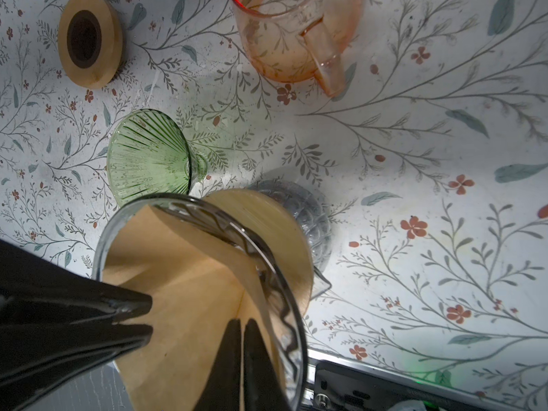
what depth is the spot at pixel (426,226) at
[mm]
220 millimetres

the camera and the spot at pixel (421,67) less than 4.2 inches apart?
No

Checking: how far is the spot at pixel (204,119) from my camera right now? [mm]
253 millimetres

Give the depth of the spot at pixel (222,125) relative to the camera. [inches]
9.8 inches

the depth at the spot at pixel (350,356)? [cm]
25.5 centimetres

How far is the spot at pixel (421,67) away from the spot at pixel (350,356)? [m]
0.259 metres

